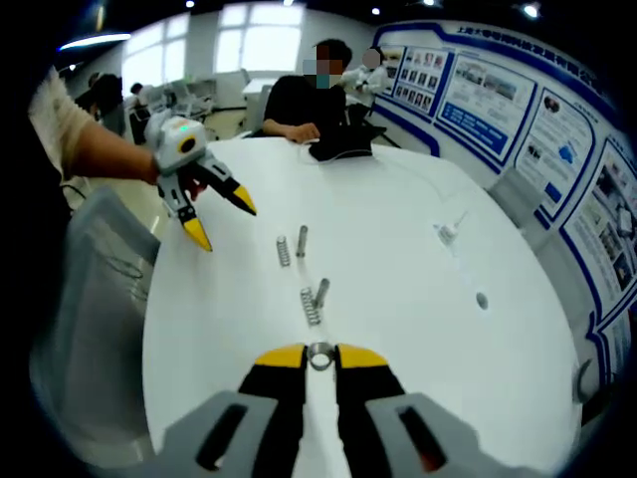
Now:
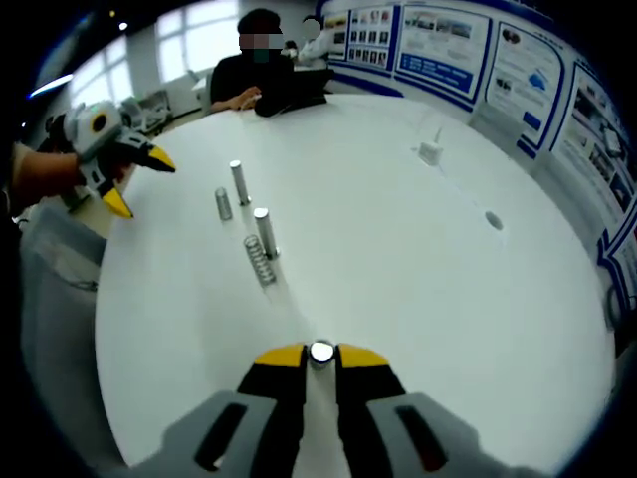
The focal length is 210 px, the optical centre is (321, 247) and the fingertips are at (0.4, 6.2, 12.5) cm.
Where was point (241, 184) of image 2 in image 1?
[303, 241]
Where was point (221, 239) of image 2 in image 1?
[280, 281]
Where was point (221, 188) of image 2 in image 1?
[282, 236]
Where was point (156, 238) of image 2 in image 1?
[219, 262]
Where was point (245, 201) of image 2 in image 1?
[301, 253]
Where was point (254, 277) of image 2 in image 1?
[304, 318]
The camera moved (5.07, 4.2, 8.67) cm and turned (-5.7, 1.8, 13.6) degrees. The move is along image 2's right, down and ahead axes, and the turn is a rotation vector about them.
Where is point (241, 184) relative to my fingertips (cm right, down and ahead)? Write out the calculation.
In image 1: (303, 241)
Lens distortion: too large to triangulate
Depth by eye ≈ 22.0 cm
Right of the camera ≈ -9.2 cm
Down from the camera ≈ -7.1 cm
From the fingertips = (right, down, depth) - fingertips = (-9.2, -7.1, 22.0) - (0.4, 6.2, 12.5) = (-9.6, -13.3, 9.5) cm
Between the fingers? no
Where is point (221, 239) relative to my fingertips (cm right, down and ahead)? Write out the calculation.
In image 1: (280, 281)
Lens distortion: too large to triangulate
Depth by eye ≈ 21.2 cm
Right of the camera ≈ -11.0 cm
Down from the camera ≈ -0.8 cm
From the fingertips = (right, down, depth) - fingertips = (-11.0, -0.8, 21.2) - (0.4, 6.2, 12.5) = (-11.4, -7.0, 8.7) cm
Between the fingers? no
